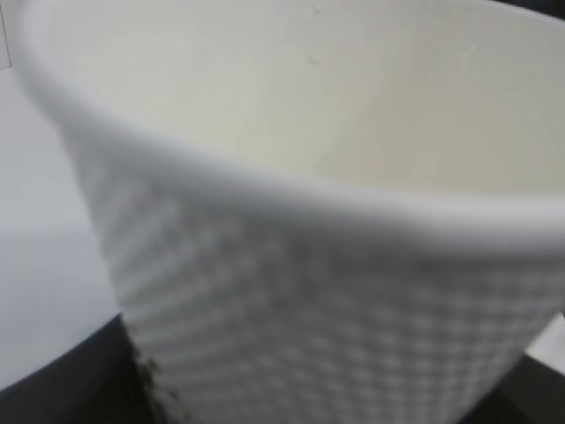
the spot at (x=141, y=358) camera distance ... 3.2 inches.
direct distance the spot at (x=83, y=378)–the spot at (x=107, y=390) ... 0.2 inches.
camera proximity the spot at (x=91, y=403) vs the spot at (x=16, y=91) ... The spot at (x=91, y=403).
the spot at (x=69, y=264) depth beyond the spot at (x=83, y=378) ... 6.1 inches.
estimated depth of the spot at (x=107, y=390) ... 2.8 inches.
